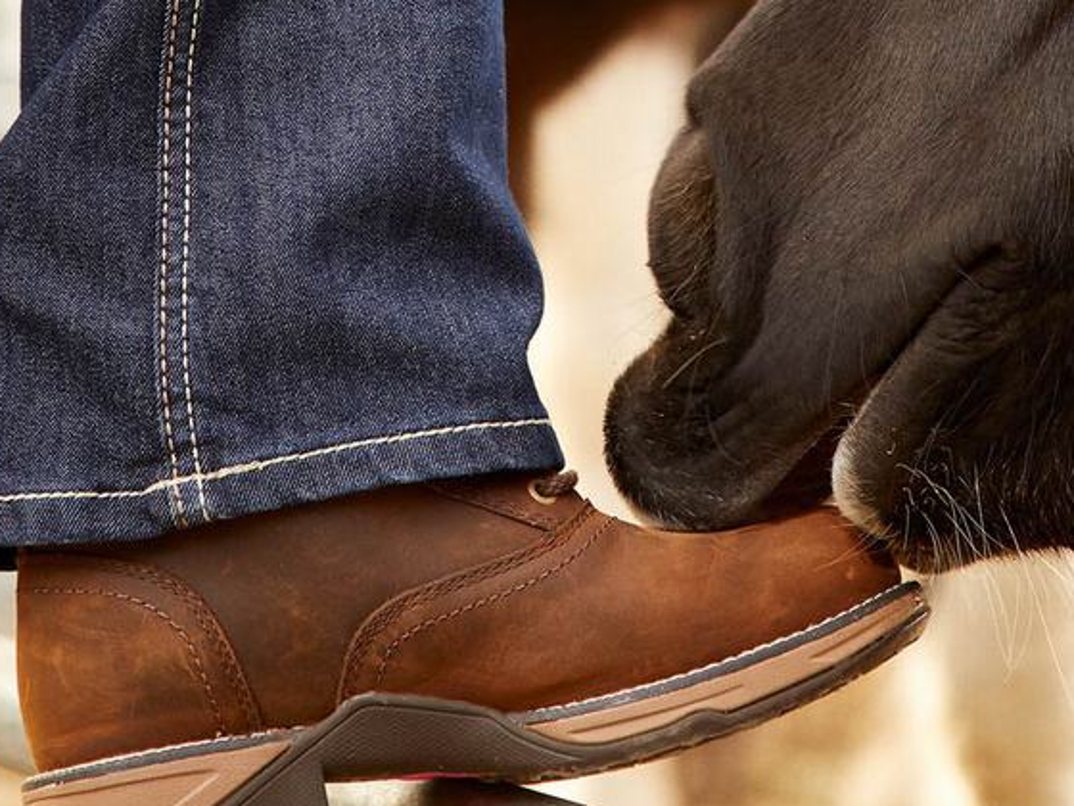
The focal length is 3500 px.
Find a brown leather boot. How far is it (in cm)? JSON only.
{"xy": [409, 659], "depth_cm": 105.9}
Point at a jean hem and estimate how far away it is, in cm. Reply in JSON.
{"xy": [225, 490], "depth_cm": 104.8}
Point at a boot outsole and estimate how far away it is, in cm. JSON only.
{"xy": [422, 747], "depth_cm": 105.4}
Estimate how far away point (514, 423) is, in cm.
106.7
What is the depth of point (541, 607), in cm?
106.8
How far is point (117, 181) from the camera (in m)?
1.063
